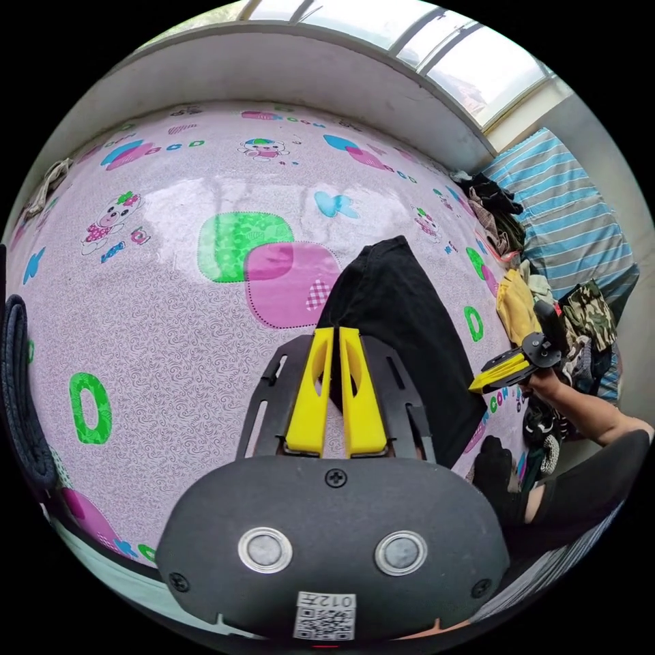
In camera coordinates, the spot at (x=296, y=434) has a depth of 6 centimetres.
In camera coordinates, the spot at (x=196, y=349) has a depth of 16 centimetres.
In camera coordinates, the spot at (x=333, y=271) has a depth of 24 centimetres.
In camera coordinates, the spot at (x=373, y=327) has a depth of 24 centimetres.
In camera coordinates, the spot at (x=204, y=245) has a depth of 19 centimetres.
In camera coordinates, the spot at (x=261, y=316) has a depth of 19 centimetres.
